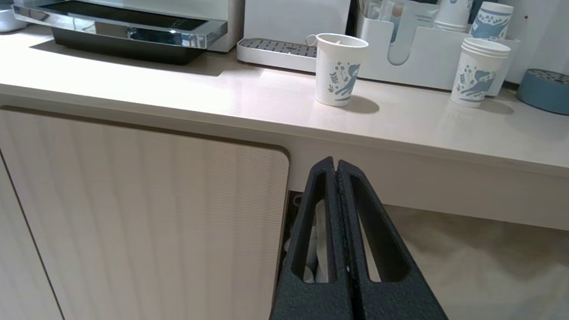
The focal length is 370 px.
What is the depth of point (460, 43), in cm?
63.0
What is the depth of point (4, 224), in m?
0.586
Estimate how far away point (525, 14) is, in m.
0.700
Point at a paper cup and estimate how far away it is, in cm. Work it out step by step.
Pixel: (490, 25)
Endpoints: (475, 16), (507, 26)
Size in pixels = sqrt((507 - 475)^2 + (26 - 16)^2) = 34 px
Actual size: about 5.6 cm
Distance from the camera = focal length * actual size / size in pixels = 370 * 5.6 / 34 = 60.9 cm
